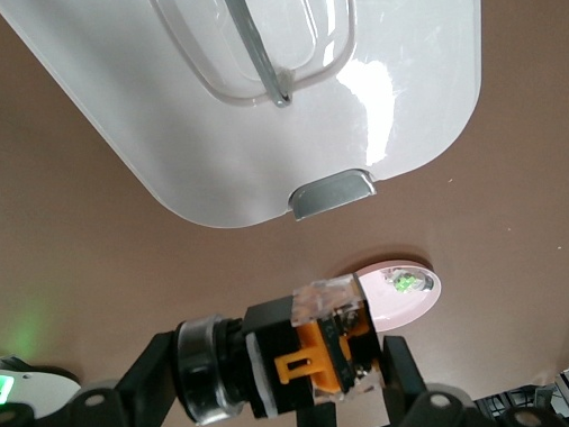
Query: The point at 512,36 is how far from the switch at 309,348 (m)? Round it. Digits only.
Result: 0.41
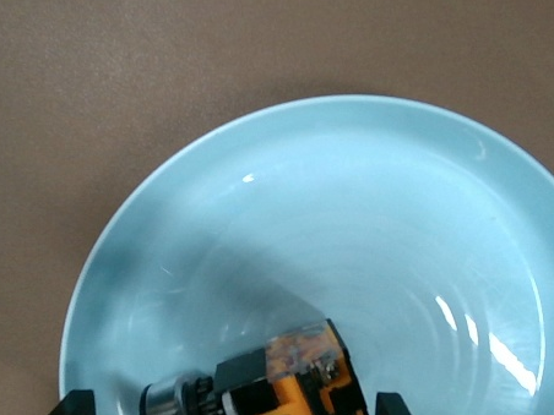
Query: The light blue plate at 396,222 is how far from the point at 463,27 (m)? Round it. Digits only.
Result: 0.07
